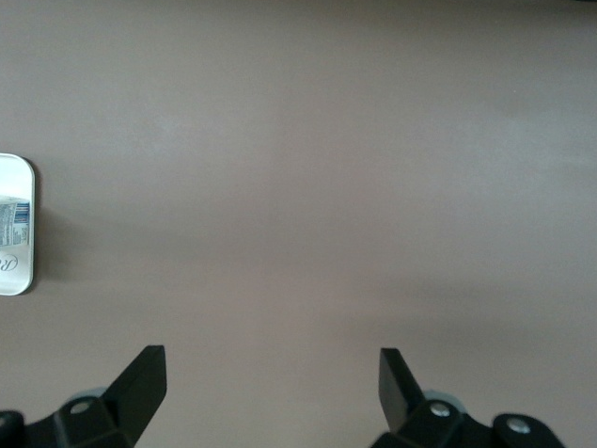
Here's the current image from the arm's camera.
(1) How far into the scene is the point at (x=47, y=103), counting from the camera? Give it in inches.
Solution: 21.6 inches
(2) What's the distance between the point at (x=47, y=103) and the point at (x=274, y=63)? Give it in inches.
Solution: 13.7 inches
(3) For the log: distance between the point at (x=213, y=389) and the point at (x=140, y=356)? Give it in inches.
Solution: 20.2 inches
(4) What depth does the camera see the point at (x=430, y=182) at? Give it in inches.
Solution: 21.9 inches
(5) Let me check the distance from the point at (x=430, y=182) to the point at (x=76, y=172). Give it in inches.
Solution: 21.5 inches
